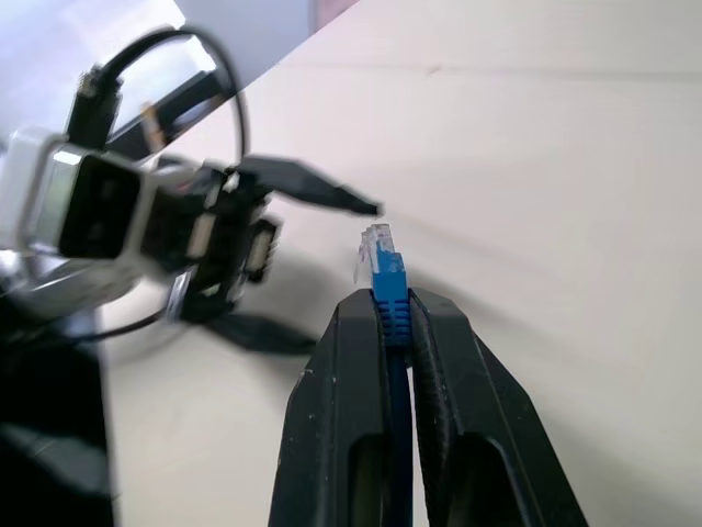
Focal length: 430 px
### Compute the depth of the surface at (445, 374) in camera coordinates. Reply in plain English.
Along the camera's viewing axis, the surface at (445, 374) is 66 millimetres out.

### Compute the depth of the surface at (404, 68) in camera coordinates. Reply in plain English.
Along the camera's viewing axis, the surface at (404, 68) is 430 millimetres out.

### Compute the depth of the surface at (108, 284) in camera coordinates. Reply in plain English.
Along the camera's viewing axis, the surface at (108, 284) is 269 millimetres out.

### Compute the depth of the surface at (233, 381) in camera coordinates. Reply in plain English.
Along the camera's viewing axis, the surface at (233, 381) is 240 millimetres out.

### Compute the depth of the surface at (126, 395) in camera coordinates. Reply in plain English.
Along the camera's viewing axis, the surface at (126, 395) is 284 millimetres out.

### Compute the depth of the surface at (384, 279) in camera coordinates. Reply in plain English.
Along the camera's viewing axis, the surface at (384, 279) is 93 millimetres out.

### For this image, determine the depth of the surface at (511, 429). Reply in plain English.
The estimated depth of the surface at (511, 429) from the camera is 60 millimetres.

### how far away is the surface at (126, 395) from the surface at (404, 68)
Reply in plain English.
The segment joining the surface at (404, 68) and the surface at (126, 395) has a length of 377 millimetres.

